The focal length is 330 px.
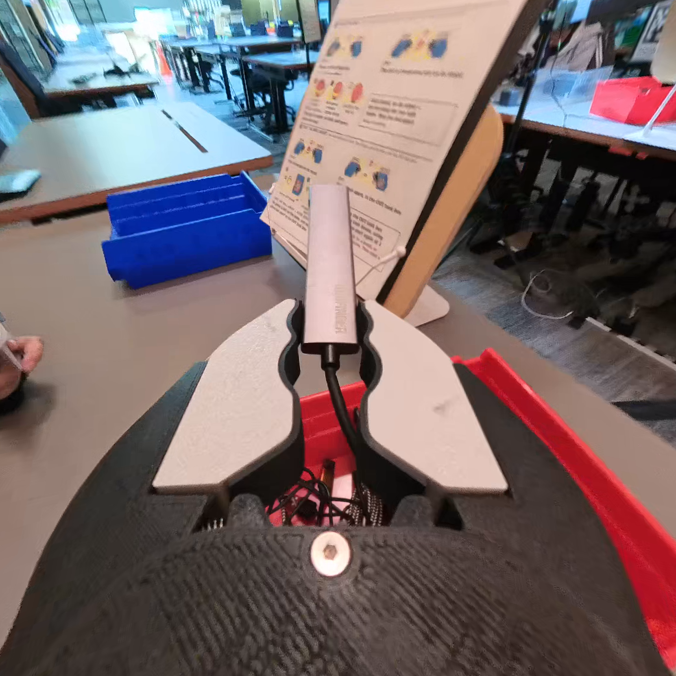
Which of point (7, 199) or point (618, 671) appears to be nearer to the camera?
point (618, 671)

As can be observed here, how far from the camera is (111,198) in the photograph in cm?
63.4

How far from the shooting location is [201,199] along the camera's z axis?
70.5cm

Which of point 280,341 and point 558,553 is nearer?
point 558,553

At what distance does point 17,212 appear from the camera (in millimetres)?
749

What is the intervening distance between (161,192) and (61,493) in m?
0.580

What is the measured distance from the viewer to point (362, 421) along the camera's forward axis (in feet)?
0.254

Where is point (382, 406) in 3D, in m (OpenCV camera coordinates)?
(0.011, 0.016, 0.081)

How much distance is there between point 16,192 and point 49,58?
4.777 m

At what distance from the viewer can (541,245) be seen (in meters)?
1.747

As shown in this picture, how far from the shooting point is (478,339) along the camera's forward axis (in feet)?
1.562

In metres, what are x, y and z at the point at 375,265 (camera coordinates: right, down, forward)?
(0.039, -0.078, 0.346)

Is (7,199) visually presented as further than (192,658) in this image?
Yes

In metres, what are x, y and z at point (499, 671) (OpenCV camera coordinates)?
(0.019, 0.040, 0.042)

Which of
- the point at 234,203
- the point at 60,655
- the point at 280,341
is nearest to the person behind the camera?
the point at 60,655

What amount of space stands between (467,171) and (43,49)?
20.120ft

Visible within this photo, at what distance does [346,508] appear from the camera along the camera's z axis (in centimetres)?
31.1

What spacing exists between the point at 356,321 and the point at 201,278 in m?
0.553

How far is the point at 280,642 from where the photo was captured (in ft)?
0.142

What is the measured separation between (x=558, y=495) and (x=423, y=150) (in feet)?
1.093

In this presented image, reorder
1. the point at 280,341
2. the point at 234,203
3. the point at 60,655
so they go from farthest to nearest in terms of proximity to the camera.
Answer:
the point at 234,203
the point at 280,341
the point at 60,655

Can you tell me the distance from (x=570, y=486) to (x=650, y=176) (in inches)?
62.77

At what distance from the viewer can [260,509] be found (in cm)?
6.0
